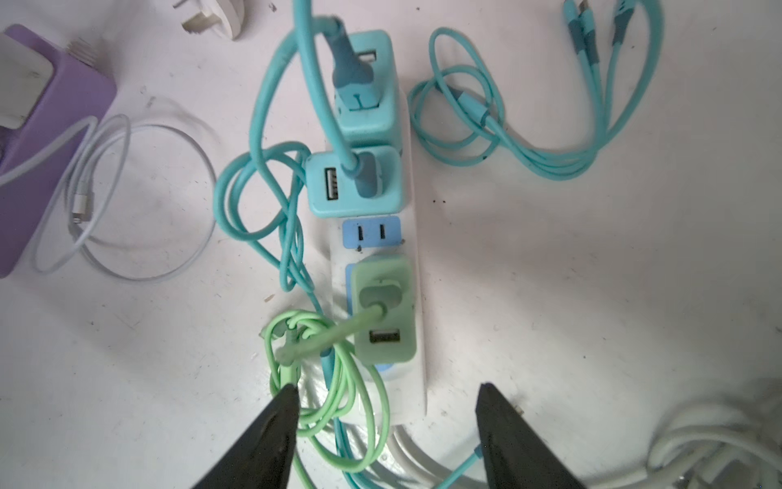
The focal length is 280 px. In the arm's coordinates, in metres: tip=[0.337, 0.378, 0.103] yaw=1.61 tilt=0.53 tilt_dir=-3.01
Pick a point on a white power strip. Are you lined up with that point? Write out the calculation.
White power strip: pixel (403, 375)
Going straight down, the gripper lands at: (394, 329)
Offset right in the image ≈ 0.006 m
Offset up in the image ≈ -0.016 m
Image right, in the arm's axes = (cos(yaw), sin(yaw)) = (cos(1.61), sin(1.61)) = (-0.039, 0.999)
Image up, in the arm's axes = (-sin(yaw), cos(yaw)) = (-0.999, -0.039)
Move = offset right × image right + offset up × image up = 0.006 × (-0.039, 0.999) + (-0.016) × (-0.999, -0.039) = (0.016, 0.007) m
Target = tip + move = (0.337, 0.378) + (0.016, 0.007) = (0.353, 0.385) m
Length of the move = √(0.016² + 0.007²) = 0.017 m
Lined up (within 0.02 m)? 0.017 < 0.02, so yes
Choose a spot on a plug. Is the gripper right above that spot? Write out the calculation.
Plug: pixel (229, 19)
Going straight down, the gripper lands at: (394, 329)
Offset right in the image ≈ -0.105 m
Offset up in the image ≈ 0.190 m
Image right, in the arm's axes = (cos(yaw), sin(yaw)) = (cos(1.61), sin(1.61)) = (-0.039, 0.999)
Image up, in the arm's axes = (-sin(yaw), cos(yaw)) = (-0.999, -0.039)
Move = offset right × image right + offset up × image up = -0.105 × (-0.039, 0.999) + 0.190 × (-0.999, -0.039) = (-0.186, -0.112) m
Target = tip + move = (0.337, 0.378) + (-0.186, -0.112) = (0.151, 0.266) m
Length of the move = √((-0.186)² + (-0.112)²) = 0.217 m
Lined up (within 0.02 m)? 0.217 ≥ 0.02, so no
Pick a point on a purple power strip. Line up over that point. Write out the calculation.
Purple power strip: pixel (80, 92)
Going straight down, the gripper lands at: (394, 329)
Offset right in the image ≈ -0.205 m
Offset up in the image ≈ 0.148 m
Image right, in the arm's axes = (cos(yaw), sin(yaw)) = (cos(1.61), sin(1.61)) = (-0.039, 0.999)
Image up, in the arm's axes = (-sin(yaw), cos(yaw)) = (-0.999, -0.039)
Move = offset right × image right + offset up × image up = -0.205 × (-0.039, 0.999) + 0.148 × (-0.999, -0.039) = (-0.140, -0.211) m
Target = tip + move = (0.337, 0.378) + (-0.140, -0.211) = (0.197, 0.167) m
Length of the move = √((-0.140)² + (-0.211)²) = 0.253 m
Lined up before moving (within 0.02 m)? 0.253 ≥ 0.02, so no
